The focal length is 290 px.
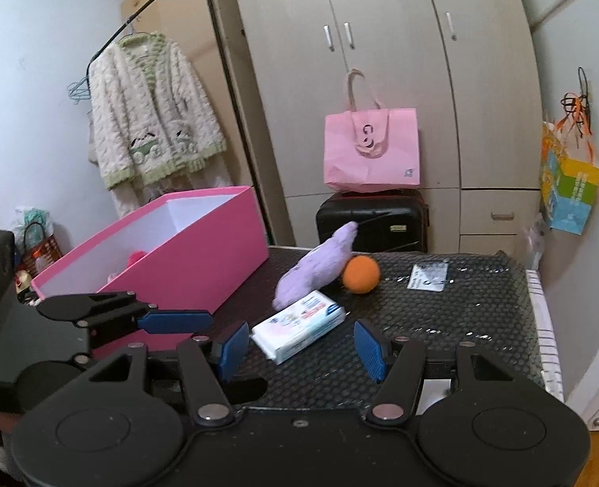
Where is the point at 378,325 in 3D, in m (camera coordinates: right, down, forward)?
(0.075, 0.077, 0.265)

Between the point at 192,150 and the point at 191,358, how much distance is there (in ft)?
4.025

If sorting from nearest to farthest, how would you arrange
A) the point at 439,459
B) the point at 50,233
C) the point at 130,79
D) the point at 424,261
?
the point at 439,459
the point at 424,261
the point at 130,79
the point at 50,233

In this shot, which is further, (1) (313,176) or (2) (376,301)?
(1) (313,176)

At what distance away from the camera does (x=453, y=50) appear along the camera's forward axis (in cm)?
72.6

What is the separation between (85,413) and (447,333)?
26.7 centimetres

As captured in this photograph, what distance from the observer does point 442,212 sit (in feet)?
3.333

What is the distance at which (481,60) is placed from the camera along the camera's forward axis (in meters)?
0.702

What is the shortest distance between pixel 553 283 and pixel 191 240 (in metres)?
1.093

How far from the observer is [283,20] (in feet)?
2.837

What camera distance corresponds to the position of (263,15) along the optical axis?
87.4cm

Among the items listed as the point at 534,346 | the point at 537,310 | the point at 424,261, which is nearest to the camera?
the point at 534,346

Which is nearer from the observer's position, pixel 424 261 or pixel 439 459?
pixel 439 459

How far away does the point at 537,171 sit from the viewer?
2.599ft

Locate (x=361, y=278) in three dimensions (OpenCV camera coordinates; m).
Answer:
(0.065, 0.036, 0.302)

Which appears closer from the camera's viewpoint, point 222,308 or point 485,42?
point 222,308

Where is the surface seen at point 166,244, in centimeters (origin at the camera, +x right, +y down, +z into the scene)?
(-13.2, 0.0, 27.6)

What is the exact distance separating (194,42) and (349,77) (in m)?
0.797

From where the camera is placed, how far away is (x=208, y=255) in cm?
33.1

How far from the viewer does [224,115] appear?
1.247m

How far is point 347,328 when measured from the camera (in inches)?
10.80

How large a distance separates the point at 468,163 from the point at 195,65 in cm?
124.6
